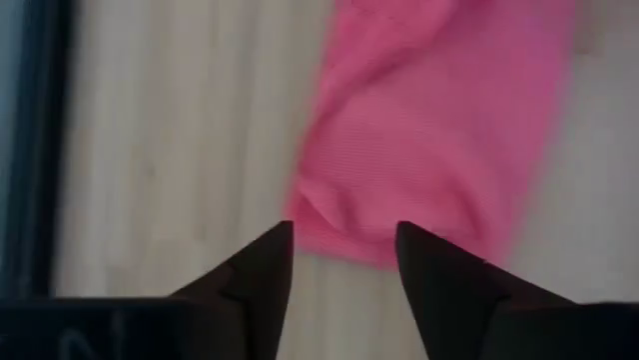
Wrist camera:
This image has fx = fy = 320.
(1) please estimate depth for pixel column 104, row 161
Solution: Roughly 21.8 cm.
(2) What distance separates pixel column 327, row 133 from pixel column 238, row 119?
Solution: Around 6.0 cm, point to point.
(3) Depth reading at pixel column 411, row 93?
Solution: Looks like 19.1 cm.
(4) Give an estimate of the distance between pixel column 146, row 99 and pixel column 616, row 122.
Solution: The distance is about 29.0 cm.
